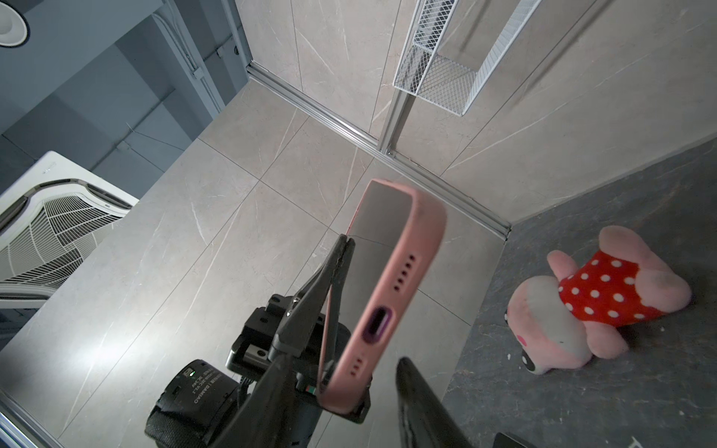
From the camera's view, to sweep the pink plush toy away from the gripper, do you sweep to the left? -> no
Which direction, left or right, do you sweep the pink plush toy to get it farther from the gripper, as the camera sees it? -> right
